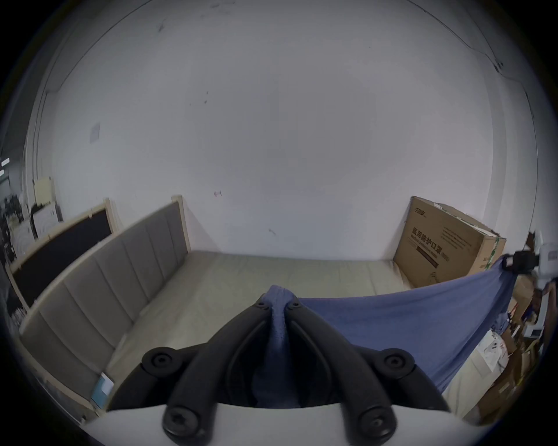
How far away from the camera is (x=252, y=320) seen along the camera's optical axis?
0.075 meters

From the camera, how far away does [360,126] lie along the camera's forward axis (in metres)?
0.746

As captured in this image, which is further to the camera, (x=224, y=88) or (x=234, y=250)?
(x=234, y=250)

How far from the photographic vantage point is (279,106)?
731mm

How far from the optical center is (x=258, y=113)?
29.47 inches

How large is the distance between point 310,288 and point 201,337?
55.9 centimetres

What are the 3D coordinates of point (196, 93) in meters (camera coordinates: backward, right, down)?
(-0.687, -0.486, -0.763)

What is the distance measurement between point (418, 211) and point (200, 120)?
1.444 metres

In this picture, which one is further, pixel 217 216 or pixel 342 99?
pixel 217 216

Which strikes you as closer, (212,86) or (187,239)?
(212,86)

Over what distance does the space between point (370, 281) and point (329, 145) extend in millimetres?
806

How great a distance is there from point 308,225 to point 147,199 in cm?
114.2

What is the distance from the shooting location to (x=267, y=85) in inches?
26.88

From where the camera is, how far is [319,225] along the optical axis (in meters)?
0.980

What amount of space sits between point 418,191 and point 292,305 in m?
1.243

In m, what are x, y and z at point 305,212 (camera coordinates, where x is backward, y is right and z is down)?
(-0.955, 0.153, -0.064)

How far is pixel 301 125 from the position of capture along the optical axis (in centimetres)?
76.9

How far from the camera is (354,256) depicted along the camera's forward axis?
3.447 feet

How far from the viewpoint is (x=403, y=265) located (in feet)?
3.025

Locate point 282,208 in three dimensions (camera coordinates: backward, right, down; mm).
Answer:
(-951, 19, -87)

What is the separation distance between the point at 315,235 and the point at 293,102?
783mm
